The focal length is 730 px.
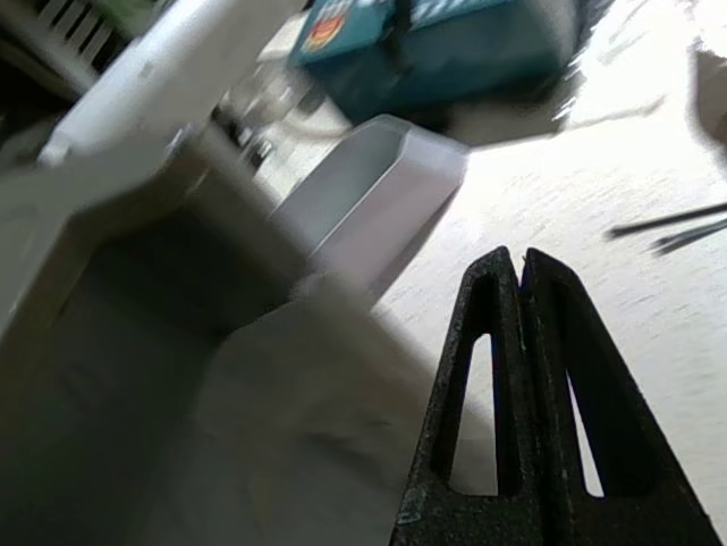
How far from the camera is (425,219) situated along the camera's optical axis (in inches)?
22.87

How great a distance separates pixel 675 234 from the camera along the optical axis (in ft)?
1.391

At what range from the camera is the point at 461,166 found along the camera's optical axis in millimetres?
586

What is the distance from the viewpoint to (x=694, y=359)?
37.1 cm

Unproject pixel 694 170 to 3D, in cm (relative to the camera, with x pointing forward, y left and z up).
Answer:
(44.2, -20.9, 6.5)

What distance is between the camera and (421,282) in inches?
21.00

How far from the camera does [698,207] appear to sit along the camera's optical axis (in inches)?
16.76

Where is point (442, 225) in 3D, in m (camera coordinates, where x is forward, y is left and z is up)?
(0.559, -0.061, 0.036)

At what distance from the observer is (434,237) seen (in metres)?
0.557

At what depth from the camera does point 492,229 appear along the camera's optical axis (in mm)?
523

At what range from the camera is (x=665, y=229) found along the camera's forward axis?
0.431 meters
